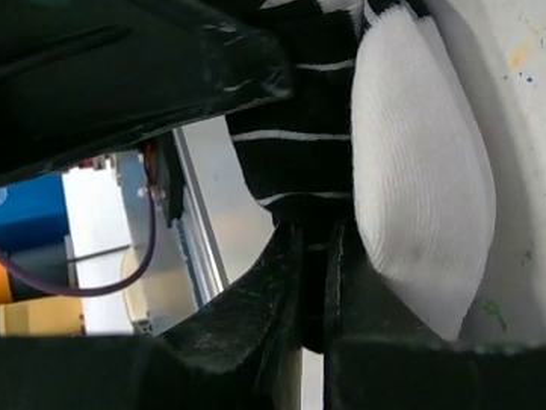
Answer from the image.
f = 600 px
What's the distance between point (392, 179) and point (247, 307)?
(A) 3 centimetres
(B) 2 centimetres
(A) 3 centimetres
Next, the distance between point (369, 56) and point (459, 40). No need to be exact.
2 centimetres
Would you say point (83, 18) sits under 8 centimetres away from the camera?
(A) Yes
(B) No
(B) No
distance point (83, 18) and point (397, 47)
(A) 7 centimetres
(B) 3 centimetres
(C) 15 centimetres
(A) 7 centimetres
is point (397, 47) further away than 4 centimetres from cam
(A) Yes
(B) No
(A) Yes
depth of point (338, 297)
(A) 9 centimetres
(B) 4 centimetres
(C) 6 centimetres
(A) 9 centimetres
How much extra depth does point (459, 40) have over point (247, 307)?
(A) 4 centimetres
(B) 1 centimetre
(C) 2 centimetres
(D) 9 centimetres
(C) 2 centimetres
Estimate depth: point (369, 56).
(A) 67 centimetres
(B) 20 centimetres
(C) 11 centimetres
(D) 37 centimetres
(C) 11 centimetres
